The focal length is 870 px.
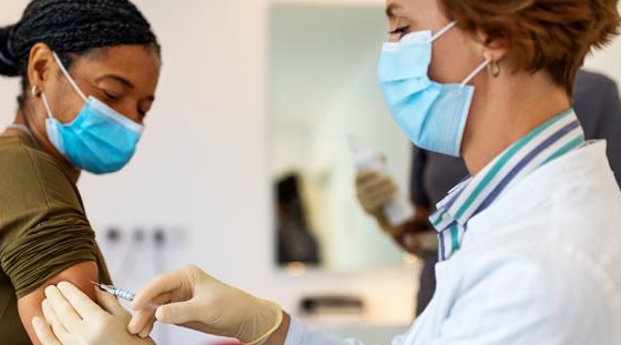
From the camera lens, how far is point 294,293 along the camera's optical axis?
12.0 feet

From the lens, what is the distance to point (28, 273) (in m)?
1.10

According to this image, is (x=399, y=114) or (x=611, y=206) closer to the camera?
(x=611, y=206)

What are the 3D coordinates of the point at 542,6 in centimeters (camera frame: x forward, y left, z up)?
(101, -27, 19)

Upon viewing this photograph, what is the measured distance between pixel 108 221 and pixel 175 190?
30cm

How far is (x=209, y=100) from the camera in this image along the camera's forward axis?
3628 mm

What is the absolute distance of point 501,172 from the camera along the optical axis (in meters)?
1.07

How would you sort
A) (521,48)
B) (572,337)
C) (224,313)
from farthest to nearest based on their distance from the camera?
(224,313), (521,48), (572,337)

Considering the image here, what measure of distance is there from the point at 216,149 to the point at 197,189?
19 cm

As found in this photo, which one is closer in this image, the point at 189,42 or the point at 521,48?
the point at 521,48

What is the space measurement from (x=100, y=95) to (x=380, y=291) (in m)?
2.56

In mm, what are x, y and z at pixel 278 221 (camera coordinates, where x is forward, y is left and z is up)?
(3665, 134, -206)

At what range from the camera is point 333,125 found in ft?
12.3

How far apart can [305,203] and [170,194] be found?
0.58 m

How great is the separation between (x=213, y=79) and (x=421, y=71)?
260cm

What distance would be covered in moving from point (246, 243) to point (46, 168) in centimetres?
249

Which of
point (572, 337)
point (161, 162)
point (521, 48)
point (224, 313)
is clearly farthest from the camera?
point (161, 162)

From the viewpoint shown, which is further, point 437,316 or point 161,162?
point 161,162

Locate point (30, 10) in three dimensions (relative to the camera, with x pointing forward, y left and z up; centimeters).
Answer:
(140, 46, 26)

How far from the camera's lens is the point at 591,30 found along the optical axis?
1.06 metres

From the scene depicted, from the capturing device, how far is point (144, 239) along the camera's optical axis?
3.54 metres

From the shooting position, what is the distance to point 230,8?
3678 mm

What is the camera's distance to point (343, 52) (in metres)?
3.82
